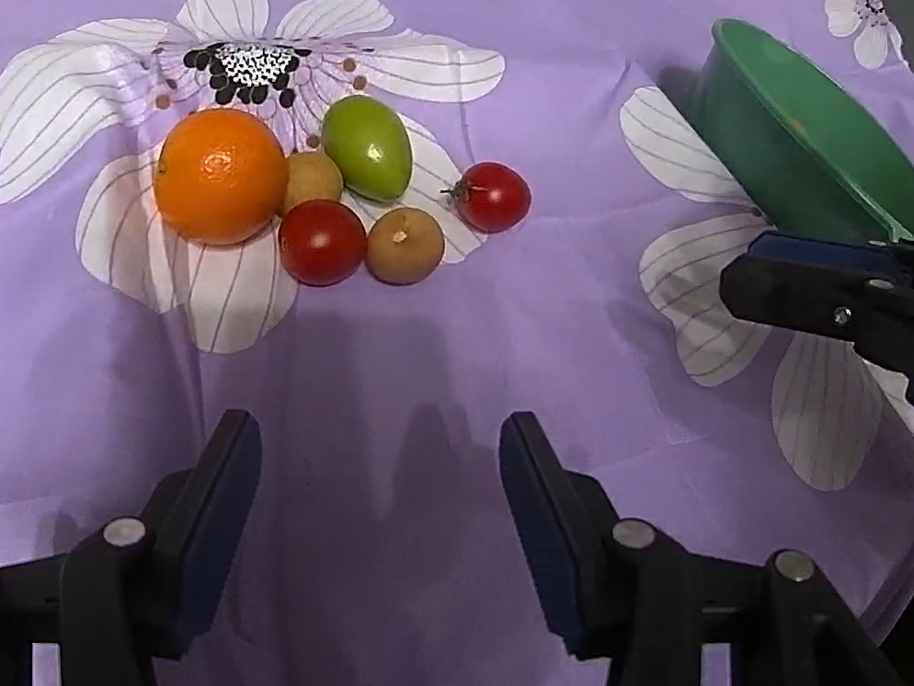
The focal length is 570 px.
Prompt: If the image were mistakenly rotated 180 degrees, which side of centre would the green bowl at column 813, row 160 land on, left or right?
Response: Left

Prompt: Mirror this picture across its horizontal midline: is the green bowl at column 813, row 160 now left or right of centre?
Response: Right

